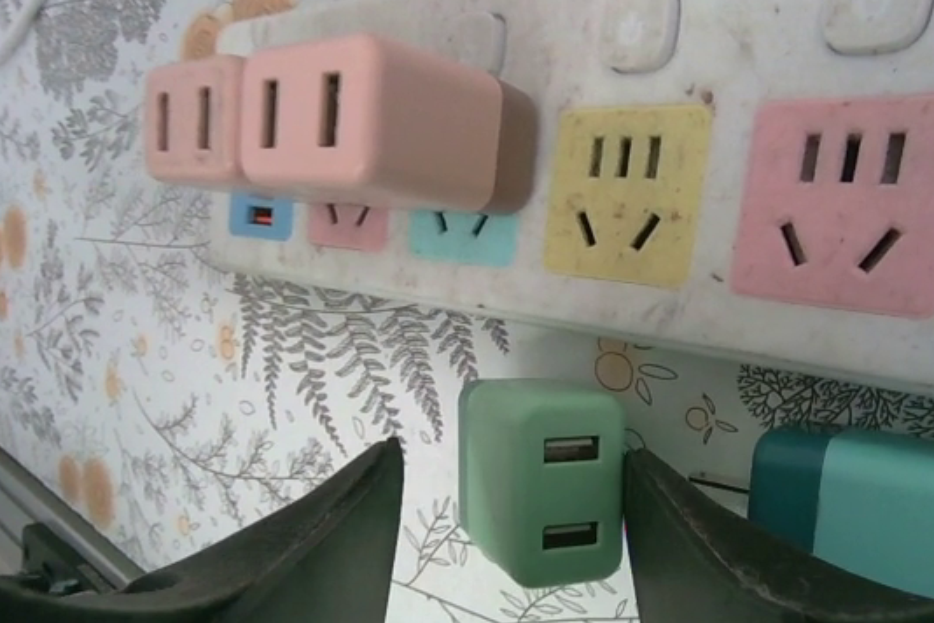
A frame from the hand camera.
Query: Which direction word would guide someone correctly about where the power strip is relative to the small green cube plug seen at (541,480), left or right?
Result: right
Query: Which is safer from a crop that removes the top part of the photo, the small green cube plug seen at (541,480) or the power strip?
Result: the small green cube plug
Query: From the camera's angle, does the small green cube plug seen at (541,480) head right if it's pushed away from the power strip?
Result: no
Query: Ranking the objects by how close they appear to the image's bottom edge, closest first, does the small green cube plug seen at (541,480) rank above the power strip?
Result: yes
